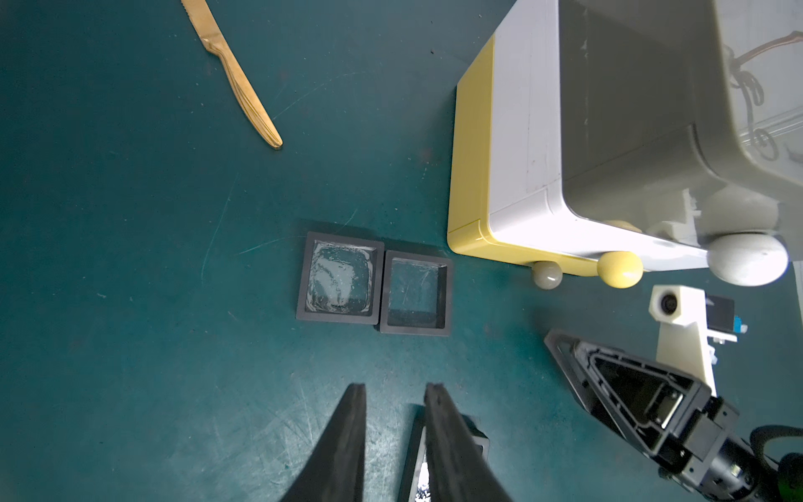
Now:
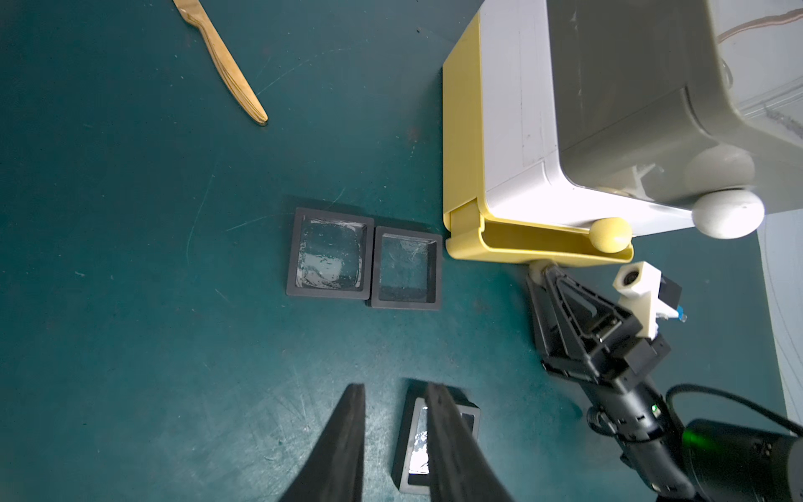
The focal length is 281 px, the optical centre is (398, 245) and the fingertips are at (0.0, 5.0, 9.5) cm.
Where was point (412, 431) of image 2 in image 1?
[418, 461]
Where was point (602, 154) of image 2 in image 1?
[606, 187]
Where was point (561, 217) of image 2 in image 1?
[567, 246]
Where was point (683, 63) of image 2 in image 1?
[690, 98]
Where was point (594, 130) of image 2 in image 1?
[598, 162]
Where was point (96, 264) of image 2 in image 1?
[117, 286]
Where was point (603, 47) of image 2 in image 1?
[611, 77]
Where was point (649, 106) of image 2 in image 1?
[655, 141]
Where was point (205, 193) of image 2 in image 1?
[221, 217]
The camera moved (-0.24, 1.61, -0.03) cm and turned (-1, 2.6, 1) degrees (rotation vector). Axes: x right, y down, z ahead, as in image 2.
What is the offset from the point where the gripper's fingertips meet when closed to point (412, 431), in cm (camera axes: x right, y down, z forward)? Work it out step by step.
In image 1: (418, 461)
Lens distortion: small, but non-square pixels can throw off triangulation
Estimated depth ≈ 24.2 cm
Right of the camera ≈ 1.2 cm
Down from the camera ≈ 15.1 cm
Offset = (right, down, depth) - fingertips = (1.2, 15.1, 24.2) - (0.0, 5.0, 9.5) = (1.2, 10.1, 14.7) cm
Between the fingers? no
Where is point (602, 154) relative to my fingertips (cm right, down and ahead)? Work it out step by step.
In image 1: (606, 187)
Lens distortion: small, but non-square pixels can throw off triangulation
Estimated depth ≈ 14.4 cm
Right of the camera ≈ 10.5 cm
Down from the camera ≈ -4.4 cm
Offset = (right, down, depth) - fingertips = (10.5, -4.4, 14.4) - (0.0, 5.0, 9.5) = (10.5, -9.4, 4.9) cm
Between the fingers? no
